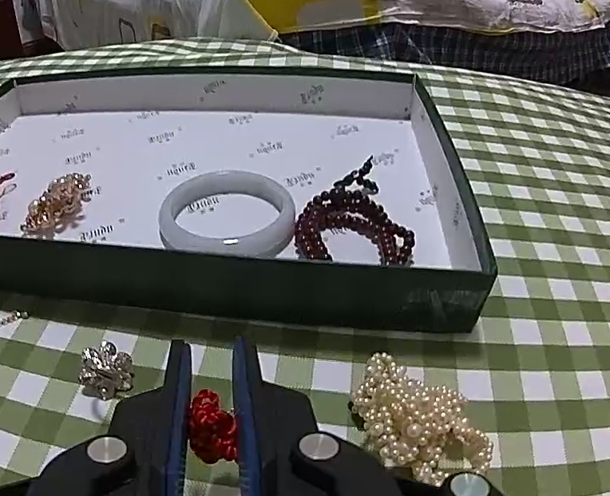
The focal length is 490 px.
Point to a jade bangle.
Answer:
(227, 224)

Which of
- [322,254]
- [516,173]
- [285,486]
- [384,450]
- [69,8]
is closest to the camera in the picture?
[285,486]

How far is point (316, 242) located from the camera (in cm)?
22.5

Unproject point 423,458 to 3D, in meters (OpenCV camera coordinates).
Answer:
(0.041, 0.068, 0.148)

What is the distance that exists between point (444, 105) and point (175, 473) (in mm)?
374

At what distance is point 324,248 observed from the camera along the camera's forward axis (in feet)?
0.726

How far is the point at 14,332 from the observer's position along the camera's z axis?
18.5 centimetres

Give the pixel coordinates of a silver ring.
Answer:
(105, 370)

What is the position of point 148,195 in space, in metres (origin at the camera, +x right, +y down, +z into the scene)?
(-0.088, -0.030, 0.266)

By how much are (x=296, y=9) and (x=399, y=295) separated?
0.501 meters

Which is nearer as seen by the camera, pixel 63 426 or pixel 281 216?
pixel 63 426

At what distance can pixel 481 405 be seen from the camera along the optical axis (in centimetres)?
17.3

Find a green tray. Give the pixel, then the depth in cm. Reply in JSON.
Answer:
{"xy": [177, 282], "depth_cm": 19.0}

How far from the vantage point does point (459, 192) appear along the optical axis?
233 mm

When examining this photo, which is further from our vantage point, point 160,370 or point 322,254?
point 322,254

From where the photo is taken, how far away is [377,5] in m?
0.625

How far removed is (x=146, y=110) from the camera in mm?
355

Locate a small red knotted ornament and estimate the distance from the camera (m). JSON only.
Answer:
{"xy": [211, 426], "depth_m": 0.110}

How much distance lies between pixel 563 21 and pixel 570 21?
40mm

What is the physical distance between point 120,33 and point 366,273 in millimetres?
907

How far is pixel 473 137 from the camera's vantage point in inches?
13.57
